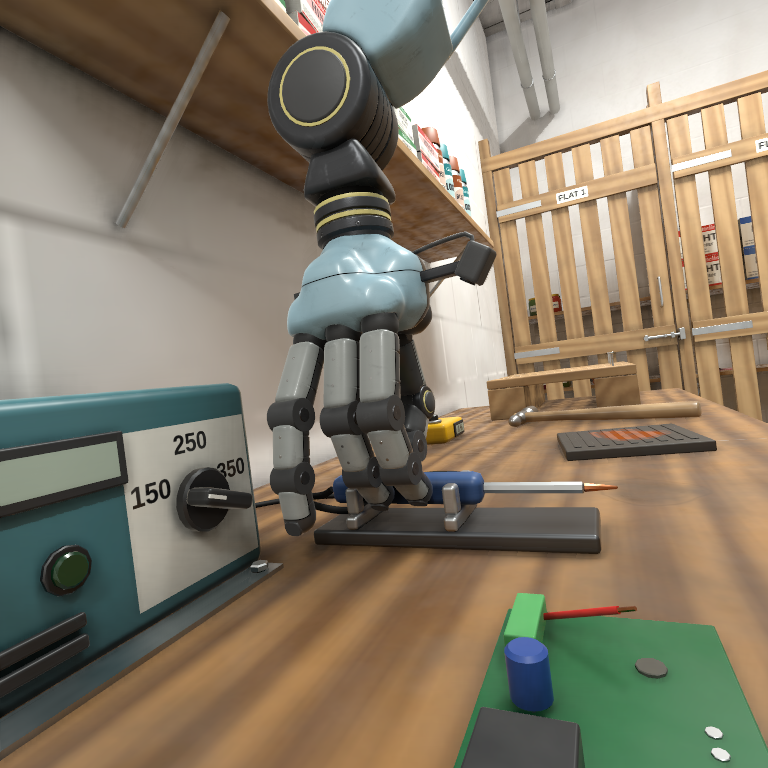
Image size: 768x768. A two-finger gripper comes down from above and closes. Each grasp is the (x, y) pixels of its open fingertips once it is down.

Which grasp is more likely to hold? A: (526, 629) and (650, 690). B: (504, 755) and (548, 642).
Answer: B

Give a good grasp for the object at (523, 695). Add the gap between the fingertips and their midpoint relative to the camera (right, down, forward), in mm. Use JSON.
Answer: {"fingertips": [[474, 691], [590, 691]], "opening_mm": 37, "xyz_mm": [48, 101, 154]}

